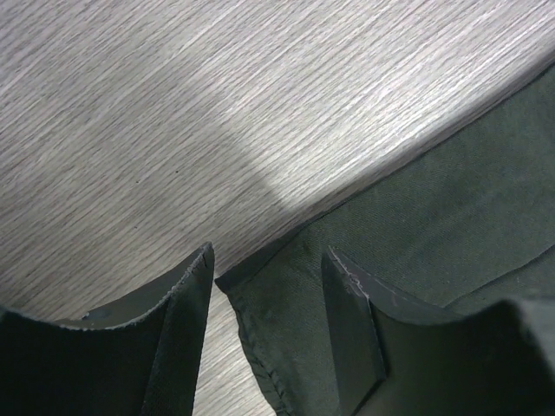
From where the picture was taken, pixel (174, 249) is about 17.9 cm away.
Of pixel (179, 376) and pixel (265, 308), the lower depth value goes to pixel (179, 376).
Of the two, pixel (355, 332) and pixel (390, 87), the farther is pixel (390, 87).
The estimated depth of pixel (25, 201) from the camera is 16.8 cm.
The distance from the camera to pixel (285, 250) is 18.0 cm.
